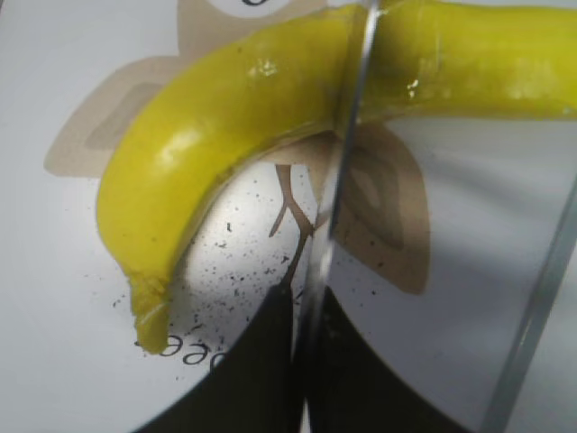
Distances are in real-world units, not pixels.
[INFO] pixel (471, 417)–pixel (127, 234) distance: 13 centimeters
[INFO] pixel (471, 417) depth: 16 centimeters
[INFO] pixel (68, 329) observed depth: 15 centimeters
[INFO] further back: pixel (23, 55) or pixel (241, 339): pixel (23, 55)
